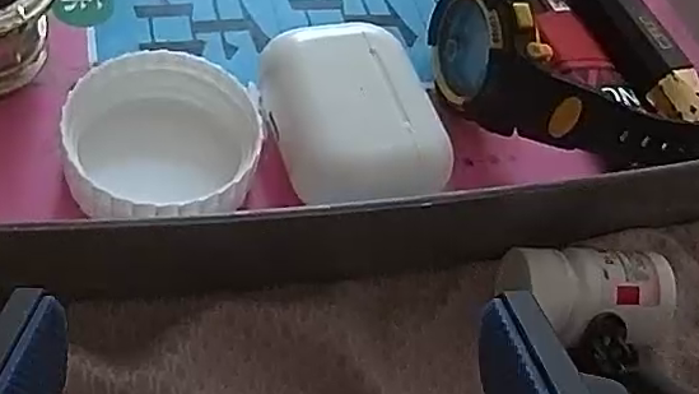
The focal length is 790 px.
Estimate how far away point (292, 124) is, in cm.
19.9
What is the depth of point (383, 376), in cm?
18.1
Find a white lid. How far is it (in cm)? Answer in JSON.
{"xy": [162, 135], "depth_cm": 19.5}
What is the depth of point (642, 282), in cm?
18.9
